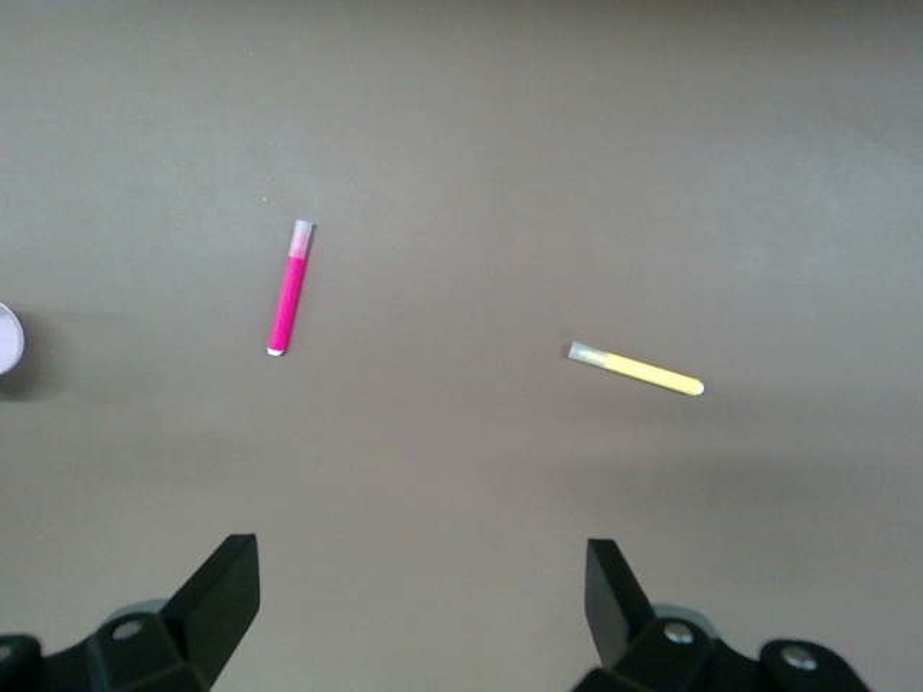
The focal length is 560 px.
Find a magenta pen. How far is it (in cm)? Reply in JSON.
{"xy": [296, 263], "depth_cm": 53.6}
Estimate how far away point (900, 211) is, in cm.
51.7
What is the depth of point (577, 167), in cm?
52.1
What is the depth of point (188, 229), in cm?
54.1
